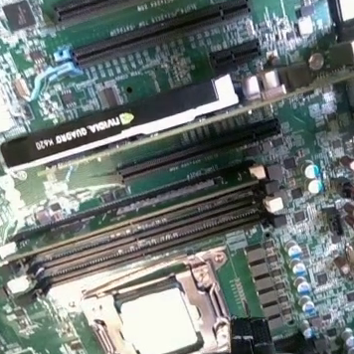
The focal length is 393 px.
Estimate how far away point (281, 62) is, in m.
0.207
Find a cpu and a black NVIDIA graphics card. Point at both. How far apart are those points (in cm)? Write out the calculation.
Cpu: at (161, 324), depth: about 24.3 cm
Black NVIDIA graphics card: at (120, 130), depth: about 14.1 cm
Offset in the image plane: about 9.9 cm
Depth offset = 24.3 - 14.1 = 10.2 cm
Total distance = sqrt(offset in the image plane^2 + depth offset^2) = sqrt(9.9^2 + 10.2^2) = 14.2 cm
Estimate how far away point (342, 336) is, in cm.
26.9
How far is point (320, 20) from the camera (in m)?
0.202
